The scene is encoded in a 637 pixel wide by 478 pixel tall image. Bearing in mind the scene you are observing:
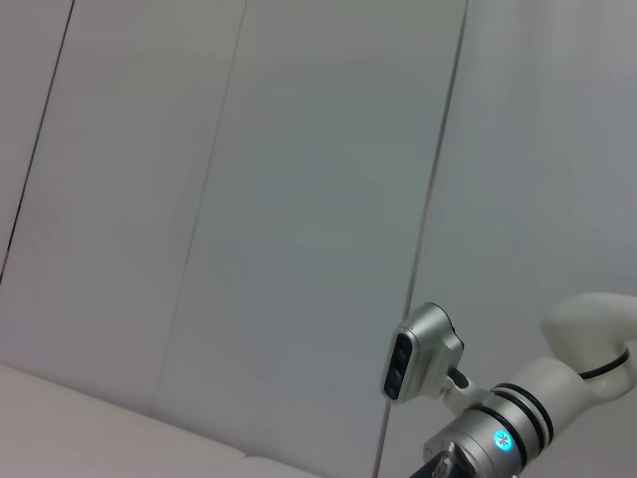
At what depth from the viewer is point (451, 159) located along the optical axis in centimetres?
86.3

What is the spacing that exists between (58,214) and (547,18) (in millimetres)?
884

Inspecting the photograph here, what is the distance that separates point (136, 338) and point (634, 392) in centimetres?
74.2

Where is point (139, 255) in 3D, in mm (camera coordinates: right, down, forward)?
(-297, 21, 1051)

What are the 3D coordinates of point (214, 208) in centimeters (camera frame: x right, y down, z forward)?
(-16.1, -5.8, 100.6)

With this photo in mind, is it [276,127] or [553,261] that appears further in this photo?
[276,127]

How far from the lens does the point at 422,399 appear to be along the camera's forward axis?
0.825 metres

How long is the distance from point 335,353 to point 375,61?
448mm

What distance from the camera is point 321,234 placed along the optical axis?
3.026 ft

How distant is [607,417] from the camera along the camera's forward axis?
29.26 inches

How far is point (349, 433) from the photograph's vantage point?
2.812ft

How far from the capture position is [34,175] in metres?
1.167

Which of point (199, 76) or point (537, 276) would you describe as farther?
point (199, 76)

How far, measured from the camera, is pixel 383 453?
835mm

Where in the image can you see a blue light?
(503, 438)

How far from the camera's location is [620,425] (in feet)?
2.418

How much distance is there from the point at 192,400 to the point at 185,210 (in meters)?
0.313
